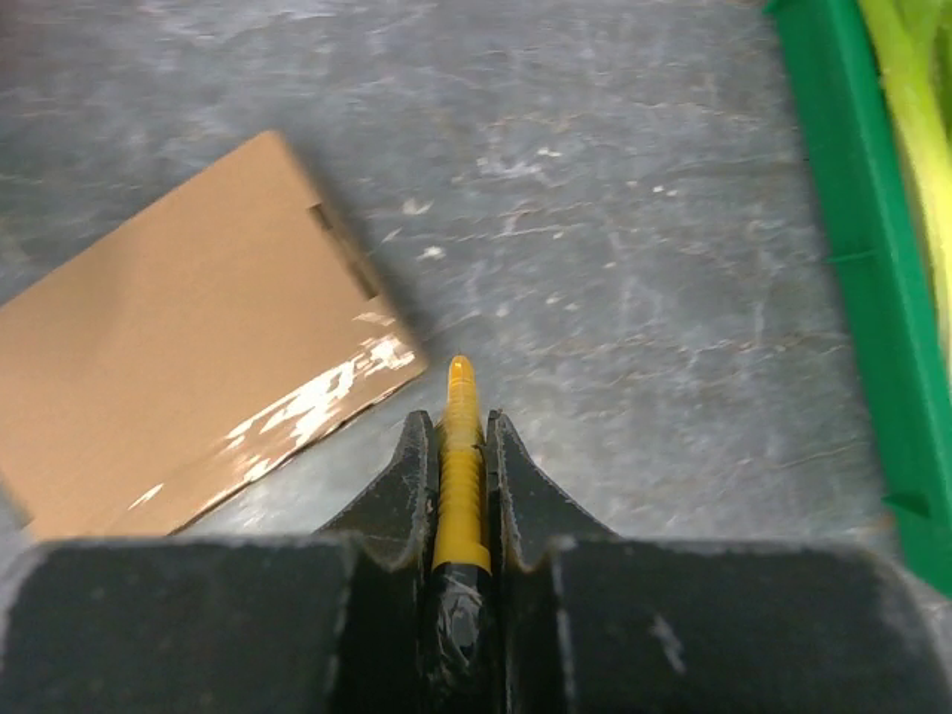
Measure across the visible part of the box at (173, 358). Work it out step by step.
True size ≈ 13.0 cm
Edges: (98, 243), (253, 481)
Apparent size = sqrt((253 - 98)^2 + (481 - 243)^2) = 284 px
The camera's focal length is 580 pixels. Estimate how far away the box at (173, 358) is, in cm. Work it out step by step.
Depth = focal length * true size / apparent size = 580 * 13.0 / 284 = 26.5 cm
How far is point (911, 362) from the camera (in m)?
0.24
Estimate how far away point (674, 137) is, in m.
0.29
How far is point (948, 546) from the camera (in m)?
0.25
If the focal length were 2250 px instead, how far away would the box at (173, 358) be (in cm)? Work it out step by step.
Depth = focal length * true size / apparent size = 2250 * 13.0 / 284 = 103.0 cm
